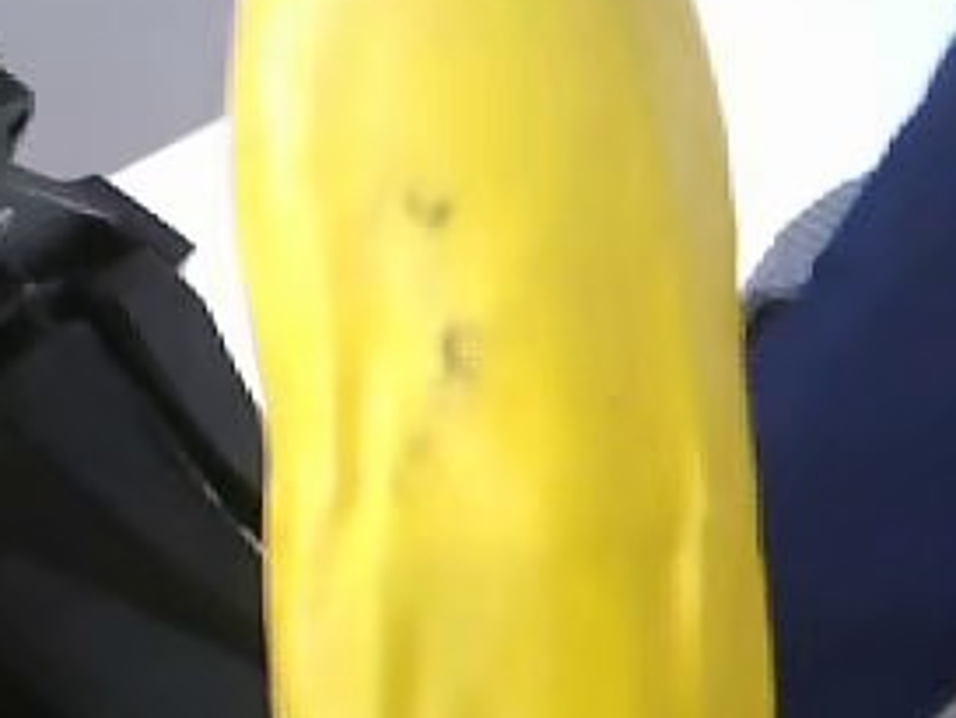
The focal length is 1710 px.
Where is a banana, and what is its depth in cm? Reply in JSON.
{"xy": [506, 642], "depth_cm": 10.0}
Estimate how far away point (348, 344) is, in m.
0.10
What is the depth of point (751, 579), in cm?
11.0
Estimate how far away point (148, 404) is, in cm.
18.4
